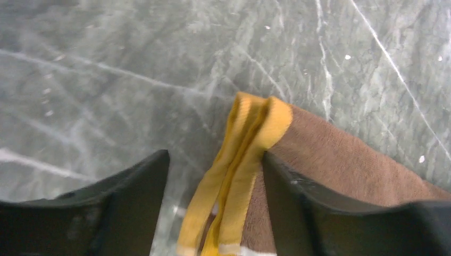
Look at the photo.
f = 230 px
the brown towel seen at (326, 154) approach depth from the gripper tips: 16 millimeters
the brown towel seen at (326, 154) left-right relation to gripper: Right
